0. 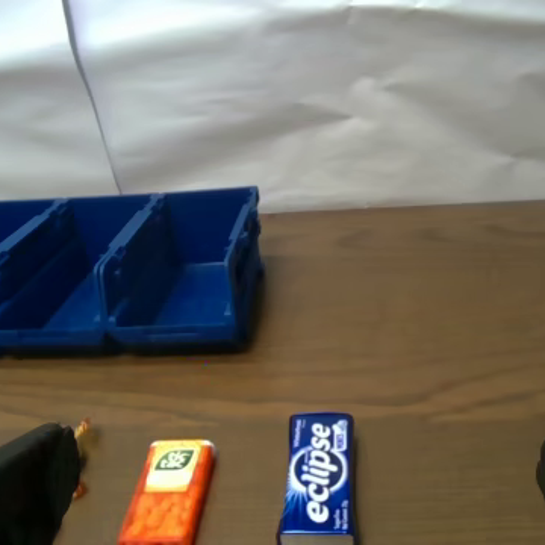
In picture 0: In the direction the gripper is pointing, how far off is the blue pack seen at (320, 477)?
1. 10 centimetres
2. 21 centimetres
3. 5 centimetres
1. 10 centimetres
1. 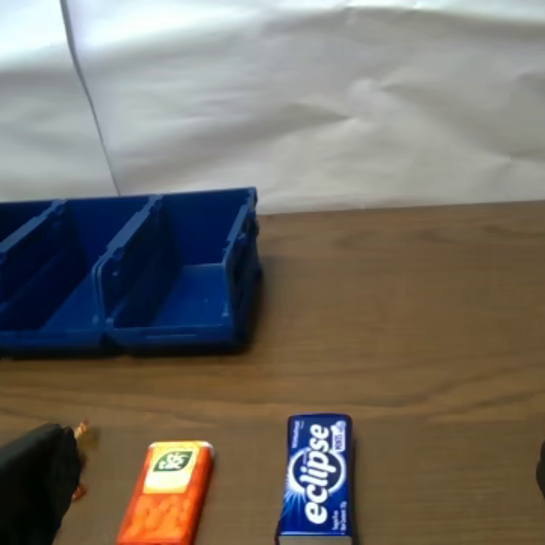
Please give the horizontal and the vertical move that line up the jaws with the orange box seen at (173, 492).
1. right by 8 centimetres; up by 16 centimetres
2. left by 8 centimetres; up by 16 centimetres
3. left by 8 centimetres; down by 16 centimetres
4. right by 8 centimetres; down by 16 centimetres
3. left by 8 centimetres; down by 16 centimetres
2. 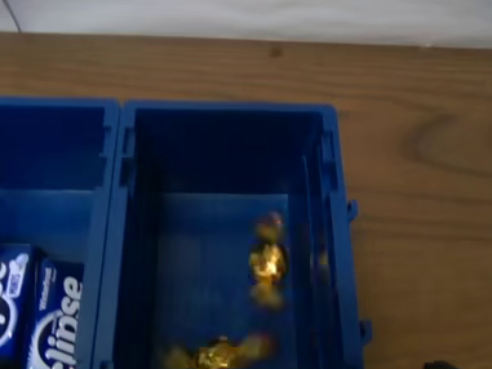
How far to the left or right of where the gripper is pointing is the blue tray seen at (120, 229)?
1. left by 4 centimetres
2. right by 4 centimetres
1. left by 4 centimetres
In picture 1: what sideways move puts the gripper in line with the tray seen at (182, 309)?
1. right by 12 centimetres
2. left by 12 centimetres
2. left by 12 centimetres
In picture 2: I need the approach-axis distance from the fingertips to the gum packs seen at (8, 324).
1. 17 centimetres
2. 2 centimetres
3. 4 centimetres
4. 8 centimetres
4. 8 centimetres
